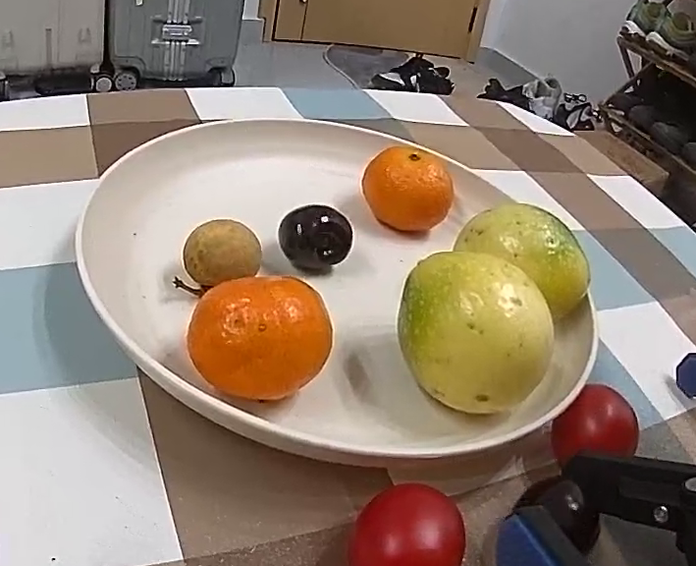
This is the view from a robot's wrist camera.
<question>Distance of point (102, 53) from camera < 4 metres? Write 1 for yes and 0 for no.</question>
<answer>1</answer>
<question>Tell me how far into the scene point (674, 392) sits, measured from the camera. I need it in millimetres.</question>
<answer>The depth is 292 millimetres.</answer>
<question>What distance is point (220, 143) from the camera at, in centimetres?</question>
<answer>Its depth is about 33.1 centimetres.</answer>
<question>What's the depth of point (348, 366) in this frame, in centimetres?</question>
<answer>I'd say 24.7 centimetres.</answer>
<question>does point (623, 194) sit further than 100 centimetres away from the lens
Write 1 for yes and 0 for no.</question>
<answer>0</answer>
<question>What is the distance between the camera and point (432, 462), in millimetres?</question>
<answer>220 millimetres or so.</answer>
